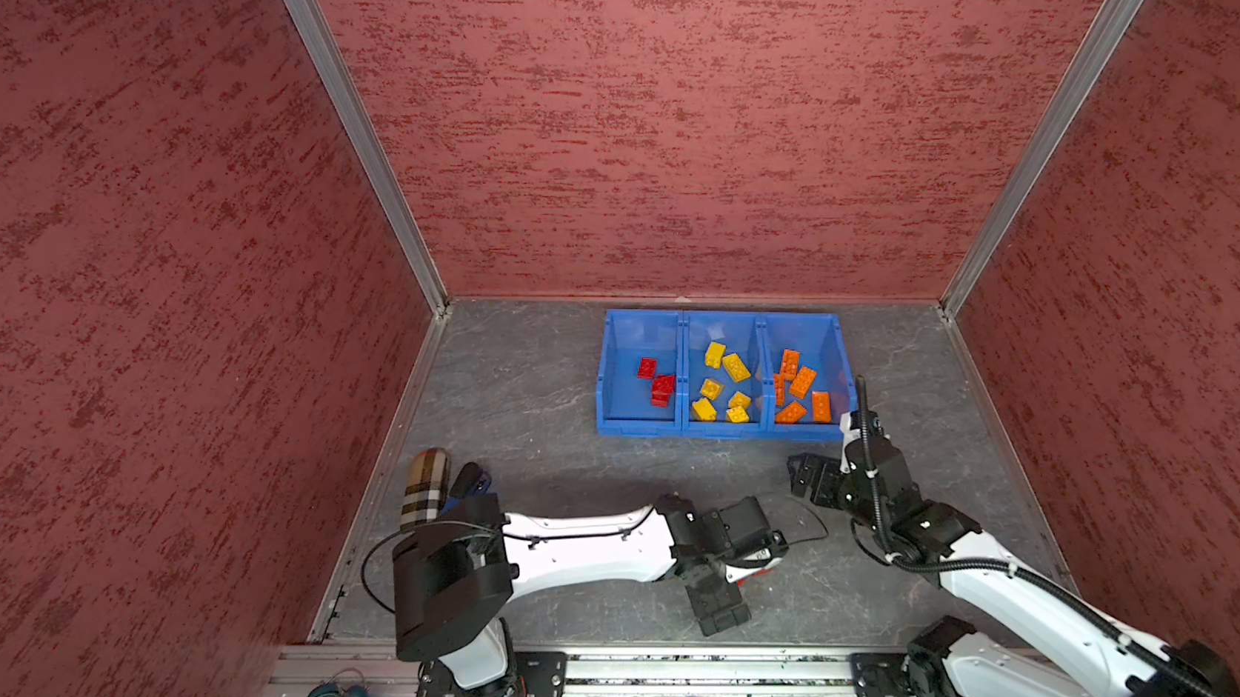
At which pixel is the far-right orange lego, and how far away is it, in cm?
(790, 363), 110.6 cm
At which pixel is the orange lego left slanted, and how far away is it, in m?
(794, 412), 1.041 m
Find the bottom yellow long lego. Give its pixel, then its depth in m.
(735, 367), 1.099 m
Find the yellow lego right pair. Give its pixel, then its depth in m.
(710, 388), 1.069 m
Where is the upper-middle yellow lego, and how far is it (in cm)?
(715, 351), 112.1 cm
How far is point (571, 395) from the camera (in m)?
1.078
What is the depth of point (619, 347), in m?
1.143
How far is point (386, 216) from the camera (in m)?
1.062
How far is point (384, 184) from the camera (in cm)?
101.2
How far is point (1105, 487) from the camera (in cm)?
83.6
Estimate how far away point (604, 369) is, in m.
0.981
